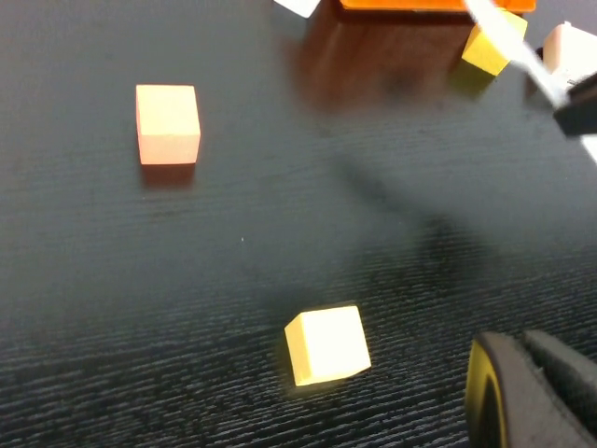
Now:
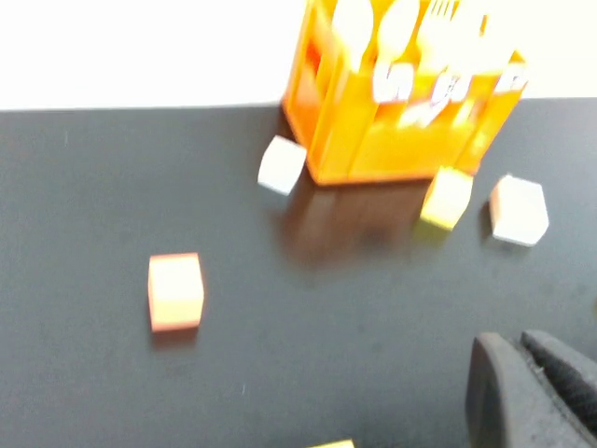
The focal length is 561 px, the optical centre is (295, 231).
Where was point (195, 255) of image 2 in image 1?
[191, 87]
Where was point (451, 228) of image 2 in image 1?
[496, 74]
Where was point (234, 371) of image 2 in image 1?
[233, 221]
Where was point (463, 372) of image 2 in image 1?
[486, 240]
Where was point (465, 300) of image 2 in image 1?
[499, 160]
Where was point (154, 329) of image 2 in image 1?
[144, 168]
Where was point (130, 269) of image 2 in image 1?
[117, 97]
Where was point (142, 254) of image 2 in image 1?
[131, 80]
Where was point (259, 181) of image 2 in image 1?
[274, 2]
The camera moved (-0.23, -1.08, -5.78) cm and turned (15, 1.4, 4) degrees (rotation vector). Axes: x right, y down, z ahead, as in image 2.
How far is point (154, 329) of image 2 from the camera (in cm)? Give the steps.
Match in image 1: (144, 168)
Lens distortion: small
With the camera's turn undone = (144, 168) rotated by (-15, -1.4, -4) degrees = (129, 327)
Disparity in x = 129 − 154 = -25 px
Pixels from centre = 129 − 295 = -166 px
Depth = (focal length × move right − pixels from centre × move ahead) ÷ disparity = (561 × (-0.23) − (-166) × (-5.78)) ÷ (-25) = (-129.03 − 959.48) ÷ (-25) = -1088.51 ÷ (-25) = 43.5 cm
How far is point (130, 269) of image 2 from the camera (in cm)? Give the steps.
Match in image 1: (117, 97)
Lens distortion: small
With the camera's turn undone = (117, 97) rotated by (-15, -1.4, -4) degrees = (103, 259)
Disparity in x = 103 − 130 = -27 px
Pixels from centre = 103 − 295 = -192 px
Depth = (focal length × move right − pixels from centre × move ahead) ÷ disparity = (561 × (-0.23) − (-192) × (-5.78)) ÷ (-27) = (-129.03 − 1109.76) ÷ (-27) = -1238.79 ÷ (-27) = 45.9 cm
